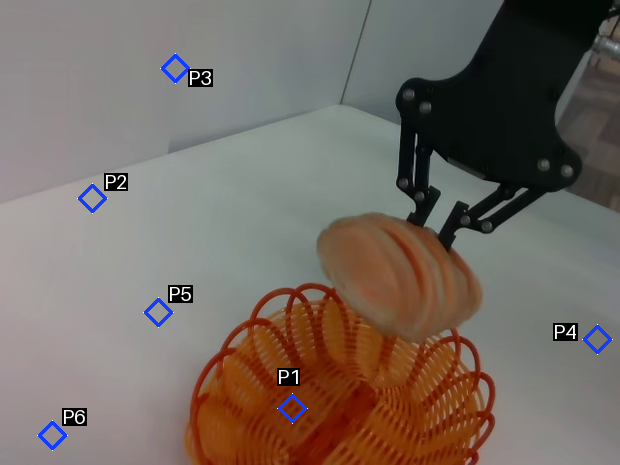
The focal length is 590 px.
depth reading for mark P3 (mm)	533
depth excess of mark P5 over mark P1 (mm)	54
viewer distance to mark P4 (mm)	471
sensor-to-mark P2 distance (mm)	478
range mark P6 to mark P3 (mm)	351
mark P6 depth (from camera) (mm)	282
